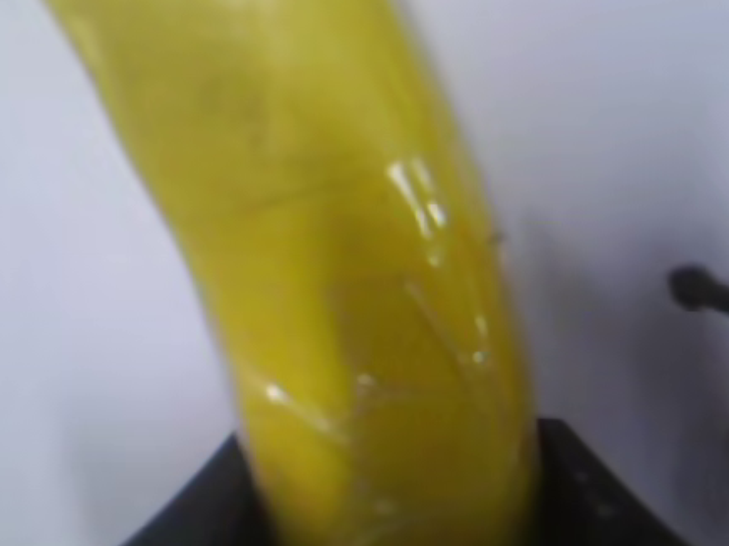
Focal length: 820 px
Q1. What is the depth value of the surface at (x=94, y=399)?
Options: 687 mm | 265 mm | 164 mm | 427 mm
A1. 164 mm

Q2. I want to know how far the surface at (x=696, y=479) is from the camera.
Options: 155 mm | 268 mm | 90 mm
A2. 155 mm

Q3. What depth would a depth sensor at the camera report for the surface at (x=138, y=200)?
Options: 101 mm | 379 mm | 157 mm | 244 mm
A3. 157 mm

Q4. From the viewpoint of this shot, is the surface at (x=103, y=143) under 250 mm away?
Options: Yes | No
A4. Yes

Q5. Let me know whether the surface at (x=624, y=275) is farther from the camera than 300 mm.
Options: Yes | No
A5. No

